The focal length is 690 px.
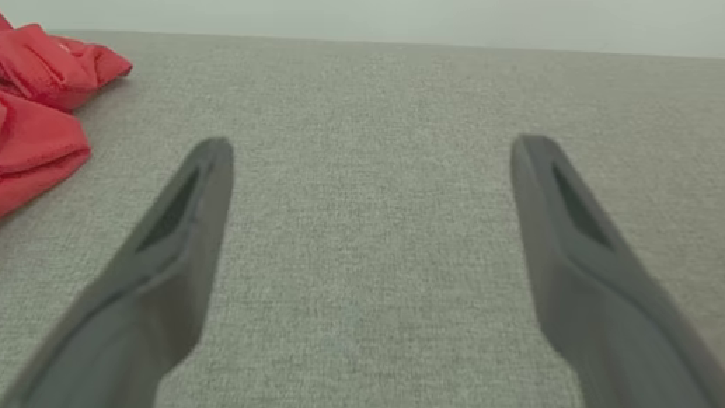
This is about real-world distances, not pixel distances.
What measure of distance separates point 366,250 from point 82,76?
0.581 feet

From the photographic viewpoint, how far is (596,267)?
0.08 metres

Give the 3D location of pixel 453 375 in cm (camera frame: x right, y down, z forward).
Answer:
(3.1, 5.7, 23.2)

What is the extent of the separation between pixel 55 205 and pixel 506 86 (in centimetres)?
25.6

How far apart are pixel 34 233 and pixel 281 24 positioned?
1.297 feet

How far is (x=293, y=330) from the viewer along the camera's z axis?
0.24 m

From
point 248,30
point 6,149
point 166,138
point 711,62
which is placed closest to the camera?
point 6,149

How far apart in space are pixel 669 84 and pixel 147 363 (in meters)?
0.41

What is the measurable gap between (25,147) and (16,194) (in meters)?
0.02

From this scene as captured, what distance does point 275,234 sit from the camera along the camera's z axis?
281mm

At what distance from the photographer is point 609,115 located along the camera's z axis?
376mm

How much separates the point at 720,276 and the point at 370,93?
201 millimetres

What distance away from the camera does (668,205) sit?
0.31 meters

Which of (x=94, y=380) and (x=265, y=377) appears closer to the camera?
(x=94, y=380)

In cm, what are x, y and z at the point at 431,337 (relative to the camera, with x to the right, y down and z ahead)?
(2.4, 4.7, 24.3)

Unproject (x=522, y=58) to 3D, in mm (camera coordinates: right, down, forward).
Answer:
(107, -98, 446)

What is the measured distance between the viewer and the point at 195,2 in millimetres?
614

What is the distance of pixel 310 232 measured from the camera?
0.28m

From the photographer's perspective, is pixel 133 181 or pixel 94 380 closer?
pixel 94 380

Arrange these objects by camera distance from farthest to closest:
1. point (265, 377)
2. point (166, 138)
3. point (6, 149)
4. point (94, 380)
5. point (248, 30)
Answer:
point (248, 30) → point (166, 138) → point (6, 149) → point (265, 377) → point (94, 380)

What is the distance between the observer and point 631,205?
0.999ft

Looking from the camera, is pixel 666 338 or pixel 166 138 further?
pixel 166 138

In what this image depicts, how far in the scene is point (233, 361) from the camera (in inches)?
9.21
